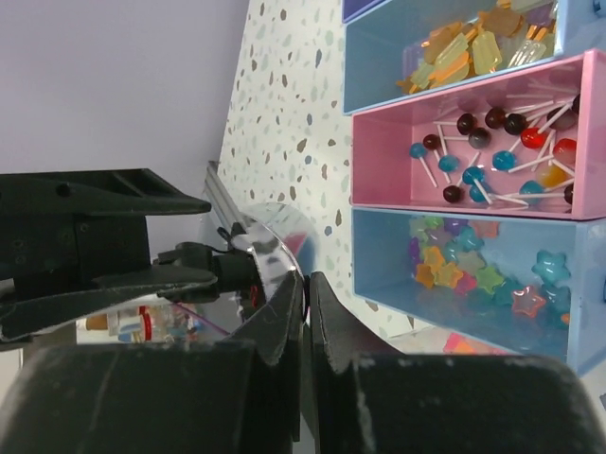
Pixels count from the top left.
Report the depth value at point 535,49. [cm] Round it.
around 23 cm
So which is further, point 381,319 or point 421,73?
point 381,319
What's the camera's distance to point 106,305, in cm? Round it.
around 23 cm
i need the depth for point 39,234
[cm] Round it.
around 22 cm
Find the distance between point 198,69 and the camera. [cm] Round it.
around 67 cm
